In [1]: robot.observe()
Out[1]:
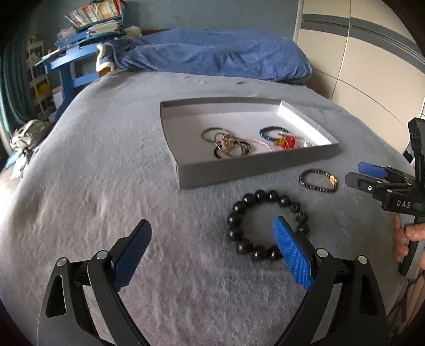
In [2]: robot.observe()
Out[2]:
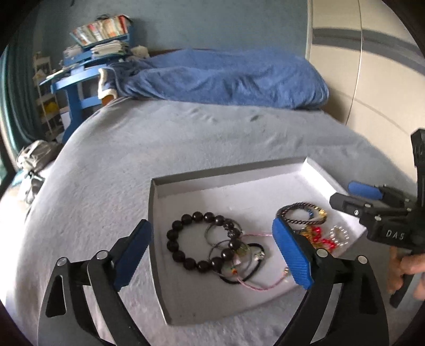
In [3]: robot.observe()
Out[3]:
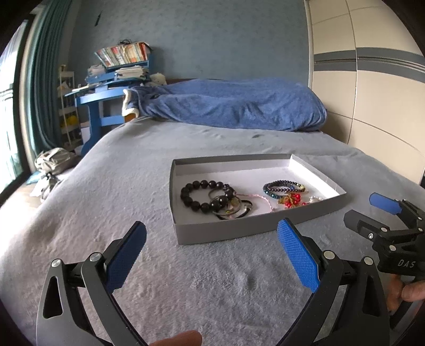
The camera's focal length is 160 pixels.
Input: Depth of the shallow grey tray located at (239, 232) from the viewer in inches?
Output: around 7 inches
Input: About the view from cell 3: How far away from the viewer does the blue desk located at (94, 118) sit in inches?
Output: around 54 inches
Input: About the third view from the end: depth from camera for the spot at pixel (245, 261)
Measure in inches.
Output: around 5 inches
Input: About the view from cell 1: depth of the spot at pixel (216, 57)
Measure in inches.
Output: around 30 inches
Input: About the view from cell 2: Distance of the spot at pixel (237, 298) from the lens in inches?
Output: around 5 inches
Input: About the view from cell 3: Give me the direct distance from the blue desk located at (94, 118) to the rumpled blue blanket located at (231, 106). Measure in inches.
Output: around 59 inches
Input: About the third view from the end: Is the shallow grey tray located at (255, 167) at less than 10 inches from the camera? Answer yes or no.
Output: yes
